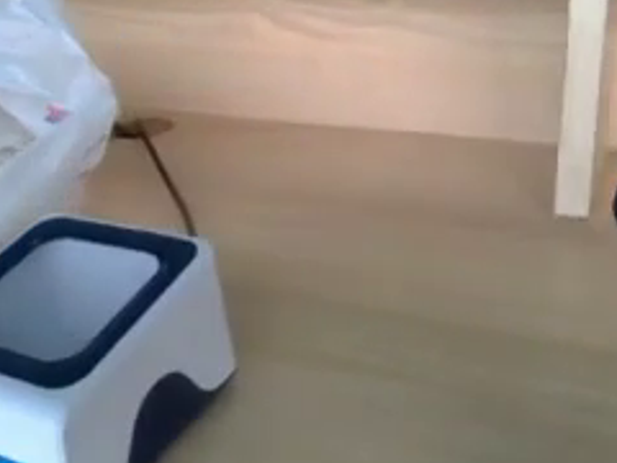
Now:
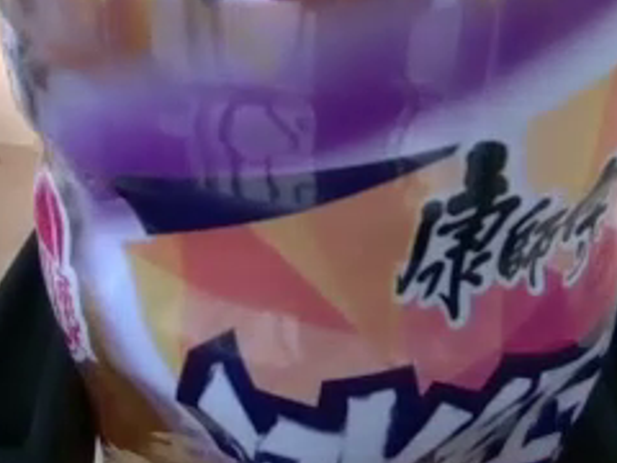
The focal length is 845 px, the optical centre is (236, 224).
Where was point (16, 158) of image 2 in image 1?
[192, 121]
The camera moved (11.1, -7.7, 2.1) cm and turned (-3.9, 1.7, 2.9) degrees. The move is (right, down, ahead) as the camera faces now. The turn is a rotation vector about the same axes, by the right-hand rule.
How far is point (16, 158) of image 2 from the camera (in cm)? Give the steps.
In image 1: (192, 121)
Lens distortion: small
Without the rotation = (192, 121) rotated by (3.9, -1.7, -2.9) degrees = (160, 65)
Disparity in x = 160 − 16 = 144 px
Pixels from centre = 160 − 236 = -76 px
Depth = (focal length × move right − pixels from centre × move ahead) / disparity = (845 × 11.1 − (-76) × 2.1) / 144 = (9379.5 − (-159.6)) / 144 = 9539.1 / 144 = 66.2 cm
